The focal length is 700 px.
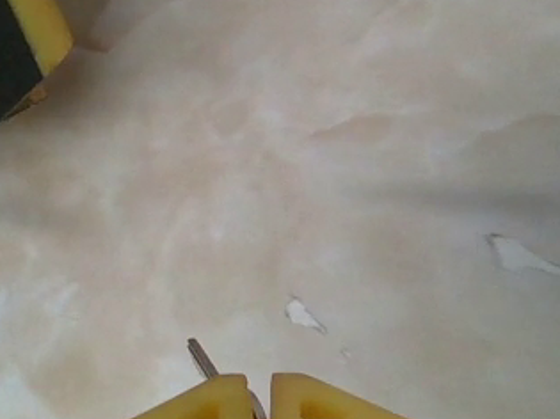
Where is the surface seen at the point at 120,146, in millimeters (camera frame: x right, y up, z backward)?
(-48, 19, -207)

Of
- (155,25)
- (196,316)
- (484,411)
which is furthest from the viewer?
(155,25)

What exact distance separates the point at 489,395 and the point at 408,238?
1.45 inches

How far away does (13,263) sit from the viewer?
0.731 feet

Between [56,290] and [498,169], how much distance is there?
5.26 inches

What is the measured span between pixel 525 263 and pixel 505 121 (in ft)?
0.10

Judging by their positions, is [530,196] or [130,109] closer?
[530,196]

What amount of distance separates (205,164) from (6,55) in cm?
5.9

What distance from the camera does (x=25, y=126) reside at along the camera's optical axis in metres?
0.23

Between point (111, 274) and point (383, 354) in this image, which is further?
point (111, 274)

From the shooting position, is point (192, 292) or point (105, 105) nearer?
point (192, 292)

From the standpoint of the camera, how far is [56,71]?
226 mm

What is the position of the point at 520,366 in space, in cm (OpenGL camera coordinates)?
(4.9, -3.2, -14.7)

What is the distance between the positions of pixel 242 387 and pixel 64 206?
0.14m

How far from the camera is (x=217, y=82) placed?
194mm

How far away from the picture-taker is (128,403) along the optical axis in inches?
7.60

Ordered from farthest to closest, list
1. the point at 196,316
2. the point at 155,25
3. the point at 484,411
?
the point at 155,25, the point at 196,316, the point at 484,411

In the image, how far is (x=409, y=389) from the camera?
15.7cm

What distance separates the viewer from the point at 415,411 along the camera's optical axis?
0.16m

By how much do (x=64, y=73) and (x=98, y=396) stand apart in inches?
4.01

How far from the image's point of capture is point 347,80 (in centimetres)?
17.4

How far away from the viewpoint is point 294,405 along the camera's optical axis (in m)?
0.08

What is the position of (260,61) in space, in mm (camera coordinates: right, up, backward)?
(-5, 40, -188)
